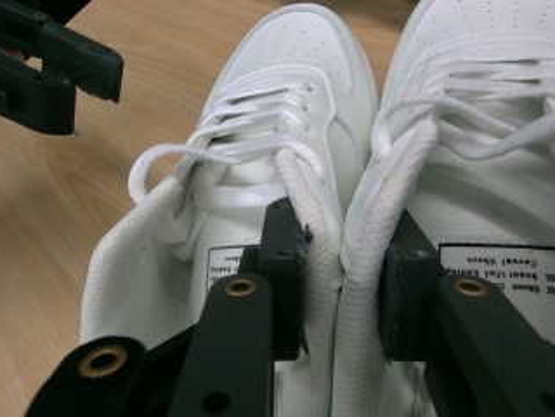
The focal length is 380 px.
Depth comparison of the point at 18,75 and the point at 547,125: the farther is the point at 18,75.
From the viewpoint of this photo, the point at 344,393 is 3 inches away.
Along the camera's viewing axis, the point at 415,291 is 3 inches out.
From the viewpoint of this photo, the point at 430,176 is 5 inches away.
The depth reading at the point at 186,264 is 6 inches.
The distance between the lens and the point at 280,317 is 3 inches.
